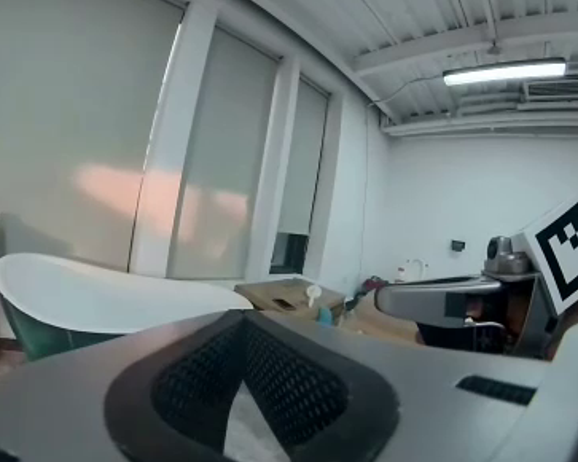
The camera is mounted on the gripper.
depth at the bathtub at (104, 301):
106.1 cm
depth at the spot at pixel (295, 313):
137.6 cm
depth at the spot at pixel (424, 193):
327.8 cm
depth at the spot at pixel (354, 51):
215.5 cm
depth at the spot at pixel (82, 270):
99.0 cm
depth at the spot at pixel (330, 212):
261.5 cm
